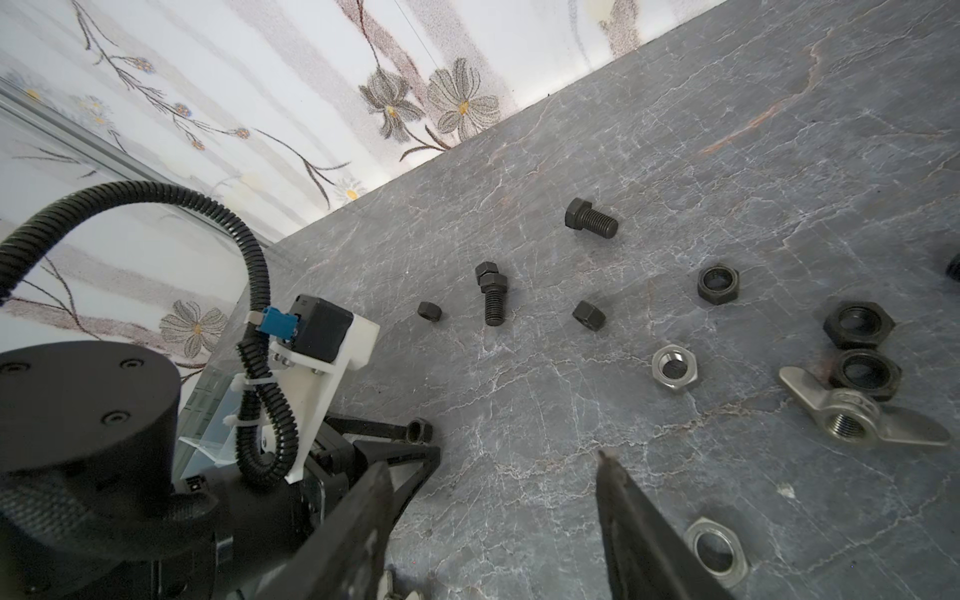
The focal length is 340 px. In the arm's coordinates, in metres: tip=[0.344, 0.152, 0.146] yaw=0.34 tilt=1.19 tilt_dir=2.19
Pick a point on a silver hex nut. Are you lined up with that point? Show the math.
Silver hex nut: at (674, 366)
Going straight down, the gripper lands at: (629, 516)
Gap right in the image ≈ 0.045 m
Gap up in the image ≈ 0.069 m
Image right, in the arm's axes = (cos(yaw), sin(yaw)) = (cos(0.34), sin(0.34)) = (0.943, 0.333)
Image up, in the arm's axes = (-sin(yaw), cos(yaw)) = (-0.333, 0.943)
Move = gap right × image right + gap up × image up = 0.045 × (0.943, 0.333) + 0.069 × (-0.333, 0.943) = (0.019, 0.080) m
Target = tip + move = (0.344, 0.152) + (0.019, 0.080) = (0.363, 0.232) m
Distance to move = √(0.019² + 0.080²) = 0.082 m
Lined up (within 0.02 m)? 0.082 ≥ 0.02, so no
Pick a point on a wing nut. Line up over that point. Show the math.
Wing nut: at (856, 415)
Going straight down, the gripper lands at: (629, 516)
Gap right in the image ≈ 0.107 m
Gap up in the image ≈ 0.028 m
Image right, in the arm's axes = (cos(yaw), sin(yaw)) = (cos(0.34), sin(0.34)) = (0.943, 0.333)
Image up, in the arm's axes = (-sin(yaw), cos(yaw)) = (-0.333, 0.943)
Move = gap right × image right + gap up × image up = 0.107 × (0.943, 0.333) + 0.028 × (-0.333, 0.943) = (0.092, 0.062) m
Target = tip + move = (0.344, 0.152) + (0.092, 0.062) = (0.436, 0.214) m
Distance to move = √(0.092² + 0.062²) = 0.111 m
Lined up already (within 0.02 m)? 0.111 ≥ 0.02, so no
